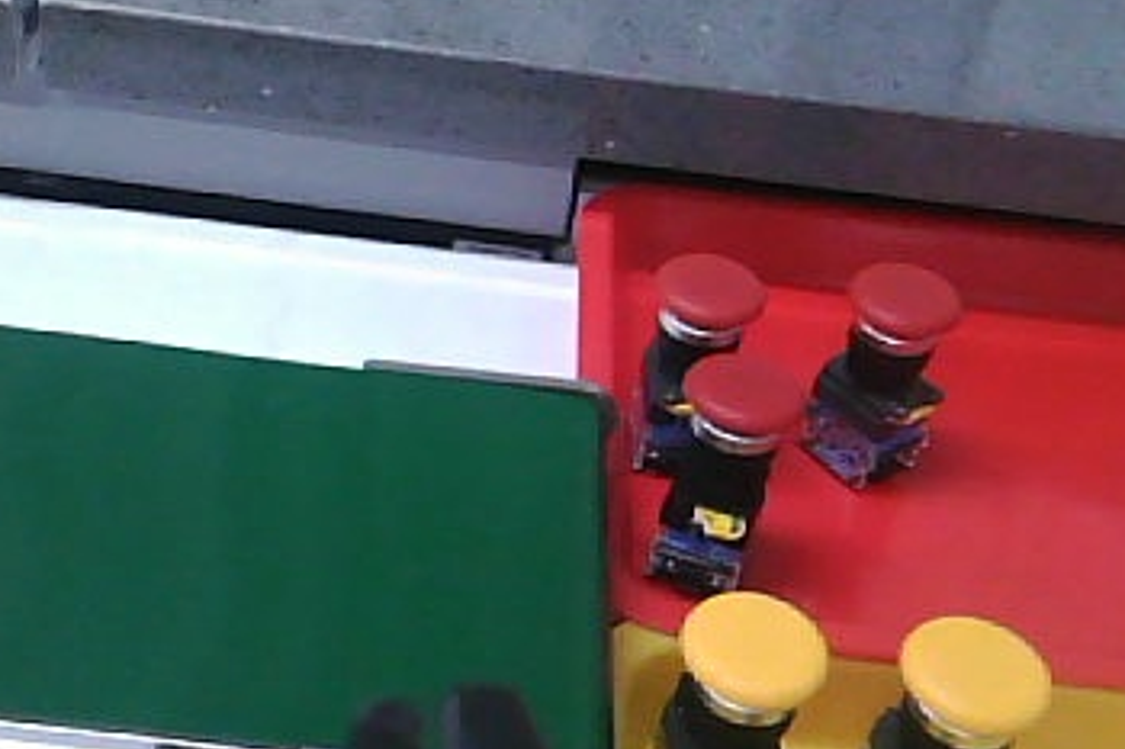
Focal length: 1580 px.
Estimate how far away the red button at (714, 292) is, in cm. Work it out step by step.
True size ≈ 3.5 cm
Edge pixels: (660, 292), (763, 292)
Apparent size = 763 - 660 = 103 px
Distance = focal length · true size / apparent size = 1580 · 3.5 / 103 = 53.7 cm
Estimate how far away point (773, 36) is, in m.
0.645
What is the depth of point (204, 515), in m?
0.439
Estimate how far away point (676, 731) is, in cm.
43.7
